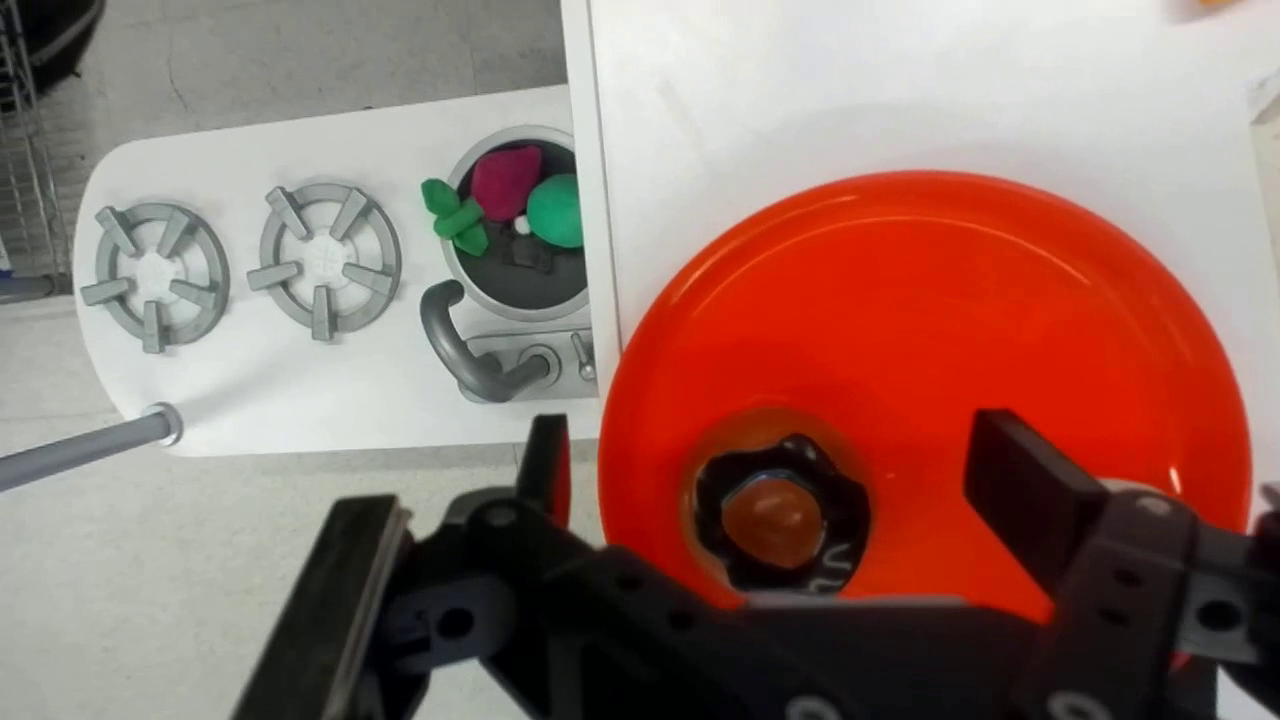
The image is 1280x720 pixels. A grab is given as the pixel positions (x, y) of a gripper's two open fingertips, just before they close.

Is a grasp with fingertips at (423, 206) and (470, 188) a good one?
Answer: Yes

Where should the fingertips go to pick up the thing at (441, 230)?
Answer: [[421, 242], [467, 171]]

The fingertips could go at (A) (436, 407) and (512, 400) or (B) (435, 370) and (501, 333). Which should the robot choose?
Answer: B

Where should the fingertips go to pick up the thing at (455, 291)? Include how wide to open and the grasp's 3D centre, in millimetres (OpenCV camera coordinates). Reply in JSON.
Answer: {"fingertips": [[441, 384], [502, 332]], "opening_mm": 59, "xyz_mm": [-117, -1, 517]}

